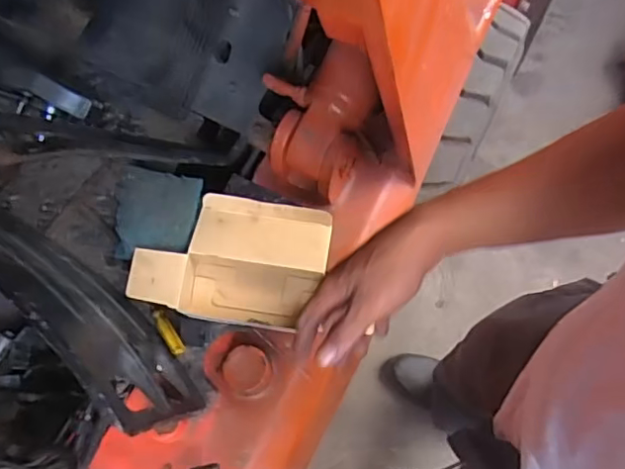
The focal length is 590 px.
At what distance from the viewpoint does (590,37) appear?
174.4 centimetres

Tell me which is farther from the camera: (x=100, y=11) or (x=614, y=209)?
(x=100, y=11)

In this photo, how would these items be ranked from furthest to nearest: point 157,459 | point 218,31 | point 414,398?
point 414,398 > point 218,31 > point 157,459

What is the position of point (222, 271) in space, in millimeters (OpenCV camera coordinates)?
(-123, 51, 803)

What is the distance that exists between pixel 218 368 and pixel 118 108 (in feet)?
1.386

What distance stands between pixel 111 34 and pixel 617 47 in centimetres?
147.9

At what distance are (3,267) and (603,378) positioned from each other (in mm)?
563

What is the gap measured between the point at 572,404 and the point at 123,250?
601mm

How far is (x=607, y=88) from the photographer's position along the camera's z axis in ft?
5.569

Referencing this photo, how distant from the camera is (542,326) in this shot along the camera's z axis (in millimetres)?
617

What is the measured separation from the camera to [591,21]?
1.744 m

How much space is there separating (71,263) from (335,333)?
0.457 metres

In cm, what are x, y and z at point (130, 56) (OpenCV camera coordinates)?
(-28.5, -27.7, 92.4)

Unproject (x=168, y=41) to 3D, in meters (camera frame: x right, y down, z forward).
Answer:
(-0.221, -0.297, 0.908)

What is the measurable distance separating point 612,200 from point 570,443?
17.5cm

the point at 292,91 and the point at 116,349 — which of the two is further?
the point at 292,91

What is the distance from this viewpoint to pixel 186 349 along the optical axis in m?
0.785

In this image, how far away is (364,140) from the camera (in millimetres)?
782

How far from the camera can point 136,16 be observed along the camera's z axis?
3.057 feet

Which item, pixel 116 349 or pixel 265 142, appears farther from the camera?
pixel 265 142

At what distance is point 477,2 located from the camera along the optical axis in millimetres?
970

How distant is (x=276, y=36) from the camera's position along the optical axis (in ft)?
2.795

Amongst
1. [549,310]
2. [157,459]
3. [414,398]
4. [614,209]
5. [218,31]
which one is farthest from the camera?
[414,398]
